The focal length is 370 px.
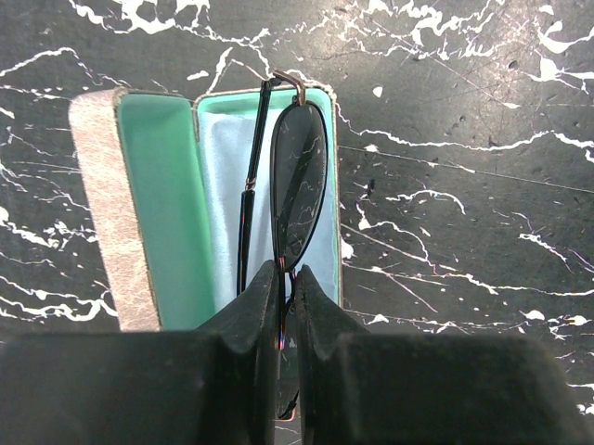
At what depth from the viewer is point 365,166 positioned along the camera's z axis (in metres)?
0.184

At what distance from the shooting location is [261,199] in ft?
0.618

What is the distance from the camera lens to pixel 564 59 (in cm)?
15.8

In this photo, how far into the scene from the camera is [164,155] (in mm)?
144

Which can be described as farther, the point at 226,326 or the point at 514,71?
the point at 514,71

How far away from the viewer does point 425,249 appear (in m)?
0.193

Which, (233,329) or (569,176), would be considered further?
(569,176)

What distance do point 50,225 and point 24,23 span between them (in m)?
0.110

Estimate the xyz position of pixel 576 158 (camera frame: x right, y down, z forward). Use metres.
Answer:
(0.135, -0.031, 0.170)

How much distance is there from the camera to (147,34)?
0.179m

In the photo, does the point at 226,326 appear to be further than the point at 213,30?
No

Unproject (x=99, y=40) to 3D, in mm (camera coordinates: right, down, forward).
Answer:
(-97, -94, 182)

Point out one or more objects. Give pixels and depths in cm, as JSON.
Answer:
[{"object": "light-blue cloth", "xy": [221, 176], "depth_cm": 18.7}, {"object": "sunglasses", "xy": [299, 181], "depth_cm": 14.4}, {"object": "open grey-brown case", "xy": [101, 205], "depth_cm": 11.6}]

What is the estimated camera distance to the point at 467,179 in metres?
0.179

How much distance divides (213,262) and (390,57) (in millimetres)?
132

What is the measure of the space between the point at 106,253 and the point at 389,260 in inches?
5.46

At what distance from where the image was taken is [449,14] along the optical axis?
6.26 inches

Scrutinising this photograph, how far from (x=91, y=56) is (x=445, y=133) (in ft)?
0.599
